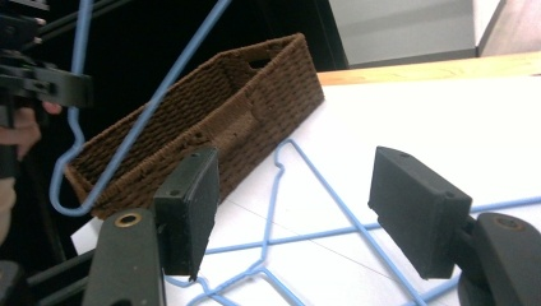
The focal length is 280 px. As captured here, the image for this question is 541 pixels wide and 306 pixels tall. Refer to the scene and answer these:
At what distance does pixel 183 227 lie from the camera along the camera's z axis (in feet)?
0.23

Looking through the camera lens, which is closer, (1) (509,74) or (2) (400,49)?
(1) (509,74)

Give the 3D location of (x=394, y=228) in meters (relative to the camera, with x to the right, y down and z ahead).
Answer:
(0.039, 0.024, 0.087)

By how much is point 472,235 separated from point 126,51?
1.11 m

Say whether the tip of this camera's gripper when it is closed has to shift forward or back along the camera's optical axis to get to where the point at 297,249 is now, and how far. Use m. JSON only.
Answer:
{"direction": "forward", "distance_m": 0.165}

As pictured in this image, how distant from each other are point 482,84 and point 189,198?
40.7 centimetres

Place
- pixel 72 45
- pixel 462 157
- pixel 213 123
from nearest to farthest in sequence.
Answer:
pixel 462 157 < pixel 213 123 < pixel 72 45

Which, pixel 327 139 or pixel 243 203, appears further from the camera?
pixel 327 139

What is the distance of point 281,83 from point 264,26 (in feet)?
3.43

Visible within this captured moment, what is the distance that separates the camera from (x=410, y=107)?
0.37m

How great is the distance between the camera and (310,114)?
1.548 feet

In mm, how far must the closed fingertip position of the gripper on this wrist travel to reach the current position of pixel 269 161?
305

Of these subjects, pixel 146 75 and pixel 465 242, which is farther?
pixel 146 75

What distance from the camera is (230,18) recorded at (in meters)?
1.21

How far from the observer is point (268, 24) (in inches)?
52.74

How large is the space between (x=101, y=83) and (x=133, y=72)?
11.2 centimetres

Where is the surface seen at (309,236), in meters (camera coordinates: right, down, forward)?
(0.040, 0.085, 0.281)

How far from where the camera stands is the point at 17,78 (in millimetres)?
197

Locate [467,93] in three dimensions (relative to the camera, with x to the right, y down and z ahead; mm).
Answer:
(247, -73, 344)

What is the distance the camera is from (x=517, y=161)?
247mm

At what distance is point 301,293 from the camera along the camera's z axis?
240 millimetres

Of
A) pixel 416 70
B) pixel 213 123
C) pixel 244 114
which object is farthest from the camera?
pixel 416 70

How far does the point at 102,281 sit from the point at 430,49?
1893mm

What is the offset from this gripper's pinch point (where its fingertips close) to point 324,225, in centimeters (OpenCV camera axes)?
(4.8, 6.8, 17.4)

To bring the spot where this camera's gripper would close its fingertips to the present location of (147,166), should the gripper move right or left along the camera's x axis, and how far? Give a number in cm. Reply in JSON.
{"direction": "left", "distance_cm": 14.6}

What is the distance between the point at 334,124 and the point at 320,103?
7.9cm

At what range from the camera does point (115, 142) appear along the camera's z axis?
0.52 meters
